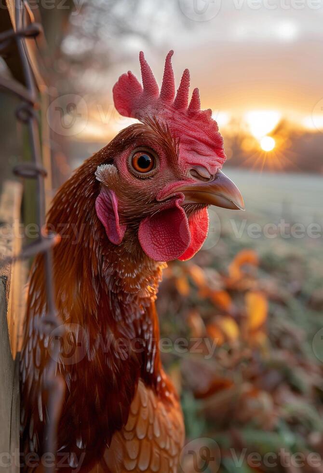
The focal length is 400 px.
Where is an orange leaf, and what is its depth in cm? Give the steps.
Pixel: (256, 310)
Edges: (255, 329), (256, 291)
Size in pixels = √((256 − 255)² + (329 − 291)²) = 38 px
Physical size ≈ 5.5 cm
Depth = focal length × physical size / size in pixels = 400 × 5.5 / 38 = 57.9 cm
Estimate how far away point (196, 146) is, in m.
0.22
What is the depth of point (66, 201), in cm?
22.6
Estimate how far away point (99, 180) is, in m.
0.21
